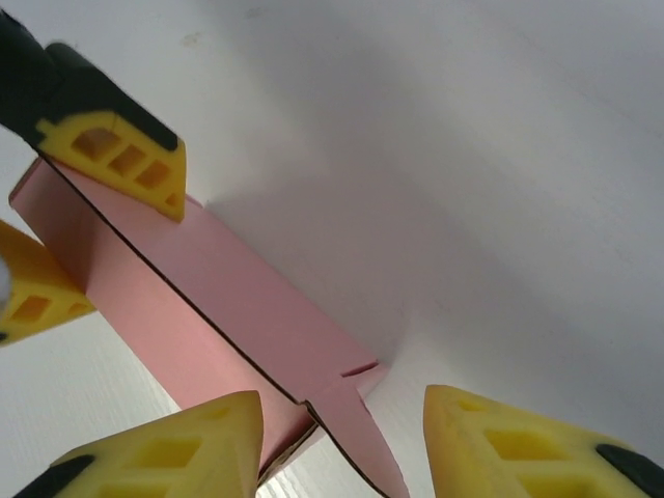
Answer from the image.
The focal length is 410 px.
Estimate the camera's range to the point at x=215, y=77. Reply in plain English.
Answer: The point at x=215, y=77 appears at a camera distance of 28.7 cm.
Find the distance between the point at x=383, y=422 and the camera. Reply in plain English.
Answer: The point at x=383, y=422 sits 20.2 cm from the camera.
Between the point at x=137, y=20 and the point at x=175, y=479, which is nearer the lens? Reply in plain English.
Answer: The nearer to the camera, of the point at x=175, y=479 and the point at x=137, y=20, is the point at x=175, y=479.
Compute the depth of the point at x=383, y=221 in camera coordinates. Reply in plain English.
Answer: The distance between the lens and the point at x=383, y=221 is 23.1 cm.
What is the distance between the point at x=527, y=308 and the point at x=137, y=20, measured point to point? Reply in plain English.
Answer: A straight line from the point at x=527, y=308 to the point at x=137, y=20 would be 35.2 cm long.
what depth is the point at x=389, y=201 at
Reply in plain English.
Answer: Seen from the camera, the point at x=389, y=201 lies at a depth of 23.3 cm.
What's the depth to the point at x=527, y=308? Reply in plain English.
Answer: The distance between the lens and the point at x=527, y=308 is 20.2 cm.
